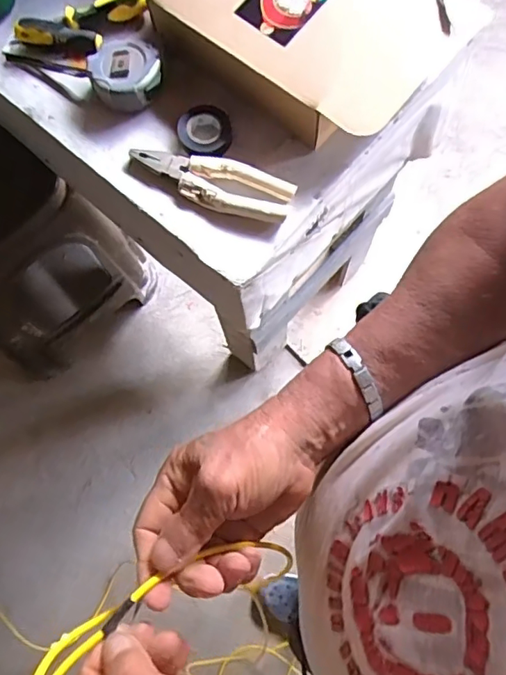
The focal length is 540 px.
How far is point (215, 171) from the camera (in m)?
0.628
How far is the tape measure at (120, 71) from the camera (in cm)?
67.5
